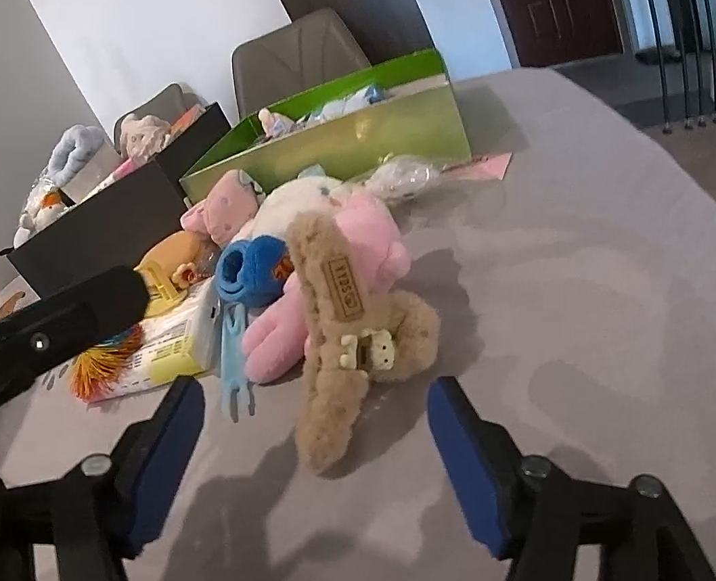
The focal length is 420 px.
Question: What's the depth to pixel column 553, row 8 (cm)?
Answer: 211.8 cm.

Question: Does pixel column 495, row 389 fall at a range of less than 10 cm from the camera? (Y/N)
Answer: N.

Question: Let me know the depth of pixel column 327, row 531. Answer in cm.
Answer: 15.7 cm.

